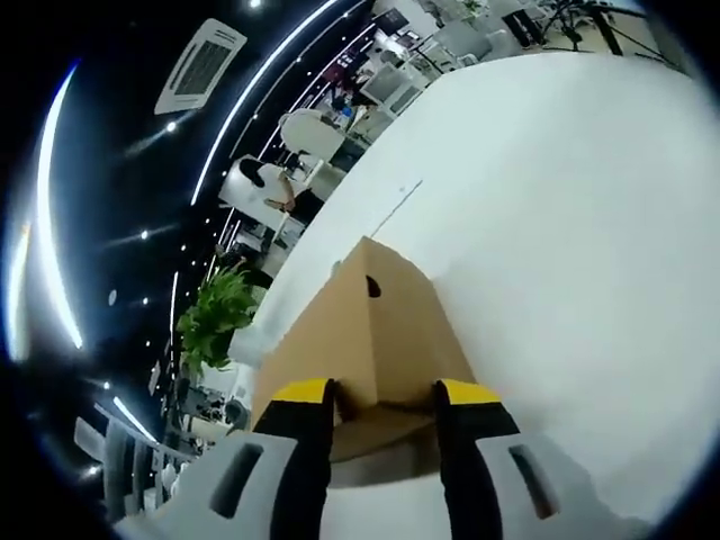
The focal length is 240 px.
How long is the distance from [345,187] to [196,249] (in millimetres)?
5919

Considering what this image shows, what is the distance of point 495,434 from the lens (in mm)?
61

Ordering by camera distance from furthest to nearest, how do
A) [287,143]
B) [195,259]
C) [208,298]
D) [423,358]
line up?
[195,259], [287,143], [208,298], [423,358]

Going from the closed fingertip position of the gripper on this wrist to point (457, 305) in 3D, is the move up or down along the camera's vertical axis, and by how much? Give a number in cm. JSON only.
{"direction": "up", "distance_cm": 2.7}

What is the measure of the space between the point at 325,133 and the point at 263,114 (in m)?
3.534

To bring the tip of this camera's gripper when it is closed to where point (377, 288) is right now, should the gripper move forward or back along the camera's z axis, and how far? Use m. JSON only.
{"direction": "forward", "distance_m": 0.030}

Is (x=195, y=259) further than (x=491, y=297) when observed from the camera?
Yes

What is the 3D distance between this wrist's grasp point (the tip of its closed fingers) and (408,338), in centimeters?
2.1

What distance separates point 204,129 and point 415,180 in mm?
3950

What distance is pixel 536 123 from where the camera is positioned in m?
0.212

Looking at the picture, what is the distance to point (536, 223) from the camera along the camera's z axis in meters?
0.176

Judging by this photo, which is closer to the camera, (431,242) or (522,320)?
(522,320)

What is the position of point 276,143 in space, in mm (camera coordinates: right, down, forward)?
(-2635, -3381, 5015)

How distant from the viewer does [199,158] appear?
274.1 centimetres

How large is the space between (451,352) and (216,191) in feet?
19.594

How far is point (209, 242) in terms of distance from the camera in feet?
17.111

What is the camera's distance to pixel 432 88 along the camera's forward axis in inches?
26.52

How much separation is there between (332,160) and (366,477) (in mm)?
2727

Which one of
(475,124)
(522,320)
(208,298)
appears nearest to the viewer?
(522,320)

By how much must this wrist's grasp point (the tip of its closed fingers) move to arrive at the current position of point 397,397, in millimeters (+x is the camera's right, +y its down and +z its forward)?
(-3, 0, -31)

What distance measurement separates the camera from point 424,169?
1.297ft

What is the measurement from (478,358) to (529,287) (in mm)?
69

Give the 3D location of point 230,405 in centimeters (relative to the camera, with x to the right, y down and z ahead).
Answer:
(-47.7, 42.1, 56.5)

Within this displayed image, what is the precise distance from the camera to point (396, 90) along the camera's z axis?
75.56 inches

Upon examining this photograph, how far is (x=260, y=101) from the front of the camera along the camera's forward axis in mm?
3518

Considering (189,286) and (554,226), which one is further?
(189,286)

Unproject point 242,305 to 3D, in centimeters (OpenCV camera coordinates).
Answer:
(-44.2, 10.0, 67.5)
